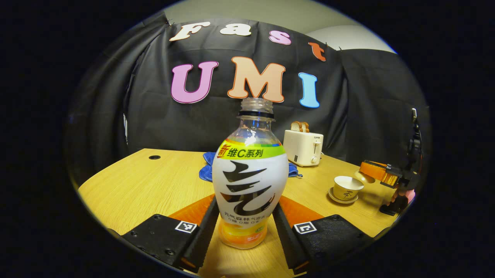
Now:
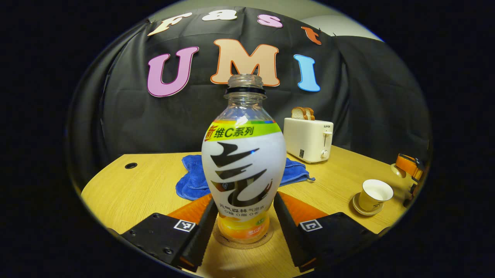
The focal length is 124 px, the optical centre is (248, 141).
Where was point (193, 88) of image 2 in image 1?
[212, 99]
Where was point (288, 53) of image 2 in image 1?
[293, 71]
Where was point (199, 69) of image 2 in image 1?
[217, 83]
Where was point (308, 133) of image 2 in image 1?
[302, 143]
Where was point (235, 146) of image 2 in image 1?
moved
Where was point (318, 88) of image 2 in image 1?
[317, 104]
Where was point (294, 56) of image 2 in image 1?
[299, 74]
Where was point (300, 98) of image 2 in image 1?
[301, 113]
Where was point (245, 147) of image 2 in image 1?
moved
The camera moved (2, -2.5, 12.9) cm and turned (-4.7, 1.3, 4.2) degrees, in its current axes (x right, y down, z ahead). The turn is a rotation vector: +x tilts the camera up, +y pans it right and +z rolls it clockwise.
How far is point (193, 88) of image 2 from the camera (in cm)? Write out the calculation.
Match in image 1: (212, 99)
Lens distortion: too large to triangulate
Depth: about 50.1 cm
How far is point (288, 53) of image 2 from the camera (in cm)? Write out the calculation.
Match in image 1: (293, 71)
Lens distortion: too large to triangulate
Depth: about 56.5 cm
